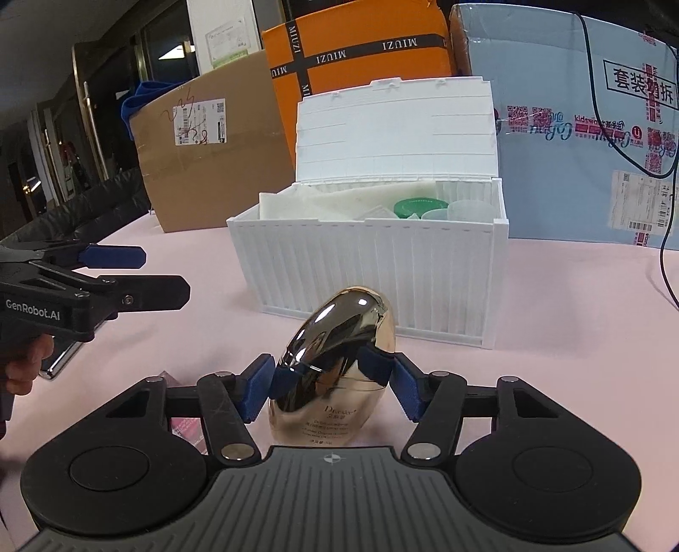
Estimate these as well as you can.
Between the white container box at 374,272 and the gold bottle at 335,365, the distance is 10.9 centimetres.
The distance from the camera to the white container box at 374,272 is 21.8 centimetres.
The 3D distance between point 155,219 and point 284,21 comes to 169.7 centimetres.
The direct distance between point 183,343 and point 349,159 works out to 24.3 centimetres.
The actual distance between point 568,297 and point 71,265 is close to 41.5 centimetres.
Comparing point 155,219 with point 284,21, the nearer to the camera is point 155,219.
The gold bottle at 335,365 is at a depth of 12.0 centimetres.
